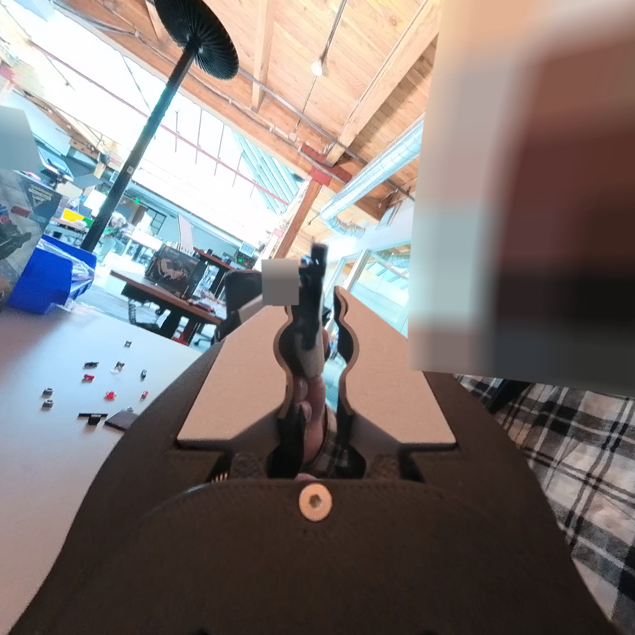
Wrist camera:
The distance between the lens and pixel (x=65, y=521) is 17 centimetres.
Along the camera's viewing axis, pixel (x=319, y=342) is 17 centimetres out.
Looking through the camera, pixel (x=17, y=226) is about 34 centimetres away.
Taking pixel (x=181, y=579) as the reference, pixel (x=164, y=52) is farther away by 341 centimetres.
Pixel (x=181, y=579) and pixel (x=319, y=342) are 13 centimetres apart.
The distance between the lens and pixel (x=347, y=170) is 431 centimetres.
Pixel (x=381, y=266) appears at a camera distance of 439 centimetres.
